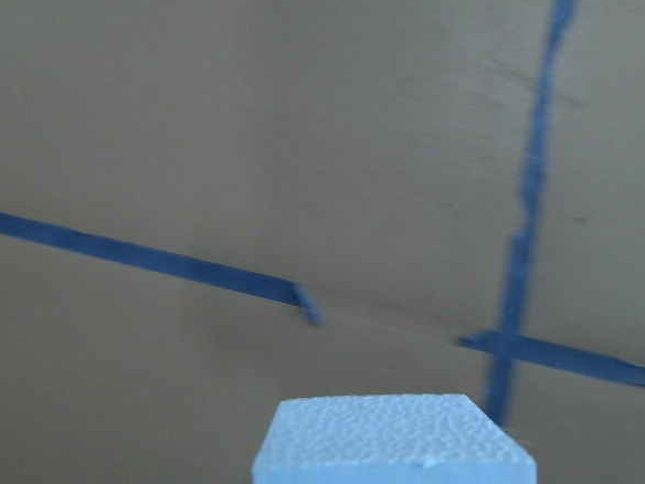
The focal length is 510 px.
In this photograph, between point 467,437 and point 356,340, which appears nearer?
point 467,437

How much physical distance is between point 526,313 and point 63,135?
0.729 ft

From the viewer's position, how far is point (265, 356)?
0.219m

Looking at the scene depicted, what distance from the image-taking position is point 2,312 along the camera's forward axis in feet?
0.774

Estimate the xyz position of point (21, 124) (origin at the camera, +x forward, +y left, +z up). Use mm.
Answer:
(245, 142, 56)

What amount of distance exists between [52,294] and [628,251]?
250mm

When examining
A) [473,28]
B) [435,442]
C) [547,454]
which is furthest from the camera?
[473,28]

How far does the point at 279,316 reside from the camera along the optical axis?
0.220 m

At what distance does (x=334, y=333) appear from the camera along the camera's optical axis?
0.217 m

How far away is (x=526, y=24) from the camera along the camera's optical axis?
8.70 inches

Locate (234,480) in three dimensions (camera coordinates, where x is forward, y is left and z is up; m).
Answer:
(0.215, 0.037, -0.100)

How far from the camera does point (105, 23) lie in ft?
0.806

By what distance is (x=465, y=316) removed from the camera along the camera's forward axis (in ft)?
0.691

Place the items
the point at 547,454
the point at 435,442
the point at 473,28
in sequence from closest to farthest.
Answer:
the point at 435,442, the point at 547,454, the point at 473,28

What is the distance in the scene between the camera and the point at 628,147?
0.210 meters

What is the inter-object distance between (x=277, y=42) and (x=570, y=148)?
0.137 meters

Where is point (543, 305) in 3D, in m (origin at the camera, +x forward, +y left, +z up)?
(0.207, -0.091, -0.026)

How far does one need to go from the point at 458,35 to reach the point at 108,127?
0.539ft

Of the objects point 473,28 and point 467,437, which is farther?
point 473,28

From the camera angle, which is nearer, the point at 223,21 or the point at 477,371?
the point at 477,371

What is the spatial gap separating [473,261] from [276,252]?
8.4 centimetres

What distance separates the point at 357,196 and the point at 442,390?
89 millimetres

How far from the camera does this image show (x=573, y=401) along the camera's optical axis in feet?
0.662
